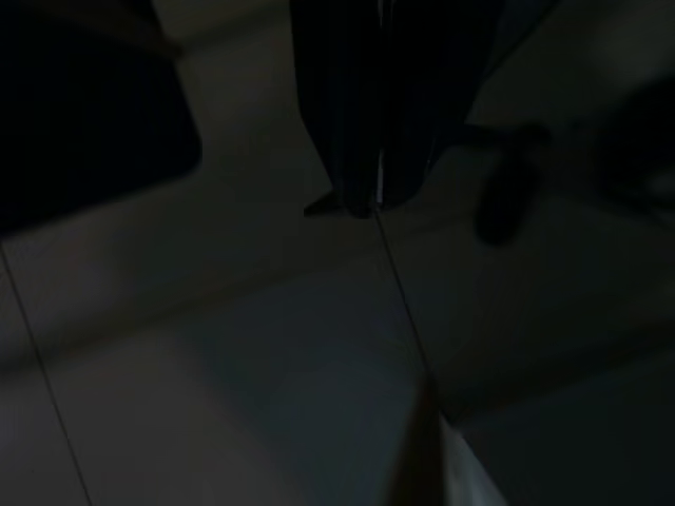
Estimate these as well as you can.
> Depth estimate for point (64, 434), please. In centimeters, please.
~65.7 cm
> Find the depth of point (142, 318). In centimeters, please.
~69.9 cm
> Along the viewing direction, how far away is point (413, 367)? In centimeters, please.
~63.3 cm
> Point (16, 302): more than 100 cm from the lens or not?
no
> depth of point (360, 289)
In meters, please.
~0.632 m
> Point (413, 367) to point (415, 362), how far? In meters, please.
~0.008 m
